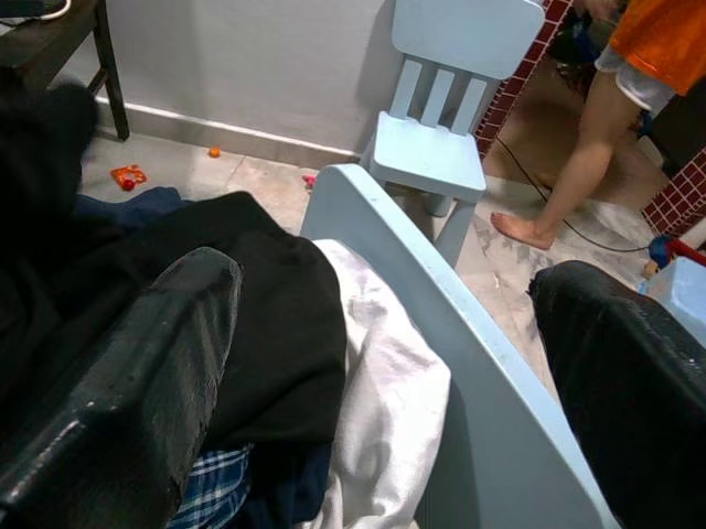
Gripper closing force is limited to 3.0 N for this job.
What is the distance between the camera and the spot at (500, 125)? Round it. -> 131 cm from the camera.
Depth reading at the spot at (391, 473)? Round it. -> About 27 cm.
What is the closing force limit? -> 3.0 N
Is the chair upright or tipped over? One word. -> Upright
Depth estimate for the pale blue panel at (441, 319), please. Round it. -> Estimated at 34 cm.
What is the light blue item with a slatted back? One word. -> Chair
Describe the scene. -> A black gripper is held over a pile of dark, white and plaid fabric beside a pale blue panel. Behind it are a small light blue chair and a few small bright items on a tiled floor. A barefoot person in an orange top stands near a doorway at the upper right.
Compute the depth of the spot at (329, 485) in camera coordinates. Round it. -> Roughly 28 cm from the viewpoint.
